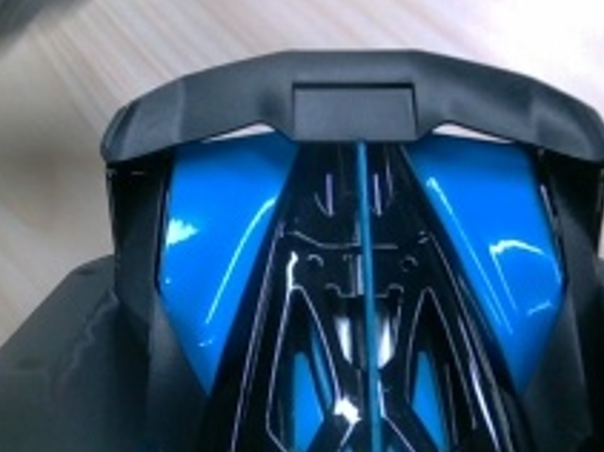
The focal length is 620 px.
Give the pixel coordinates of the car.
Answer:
(359, 290)

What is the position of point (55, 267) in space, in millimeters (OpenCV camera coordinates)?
(-62, 11, 156)

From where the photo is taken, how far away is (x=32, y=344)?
6.5 cm

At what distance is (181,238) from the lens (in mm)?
75

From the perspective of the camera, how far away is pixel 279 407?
0.07 meters

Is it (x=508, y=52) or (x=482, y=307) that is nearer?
(x=482, y=307)

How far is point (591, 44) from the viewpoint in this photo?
198 millimetres

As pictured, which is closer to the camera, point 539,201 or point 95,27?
point 539,201

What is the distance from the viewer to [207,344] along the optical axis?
0.230 ft

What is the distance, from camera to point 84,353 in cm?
6.6

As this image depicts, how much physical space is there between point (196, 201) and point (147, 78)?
0.428 ft

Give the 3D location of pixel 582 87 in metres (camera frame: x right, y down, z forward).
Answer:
(0.083, -0.041, 0.187)

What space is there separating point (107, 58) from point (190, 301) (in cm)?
15.3

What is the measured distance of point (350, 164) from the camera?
0.08 meters

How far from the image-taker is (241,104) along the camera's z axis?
0.263 ft

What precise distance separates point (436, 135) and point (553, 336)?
0.03 m

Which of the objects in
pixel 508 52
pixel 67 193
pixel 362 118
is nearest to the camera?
pixel 362 118
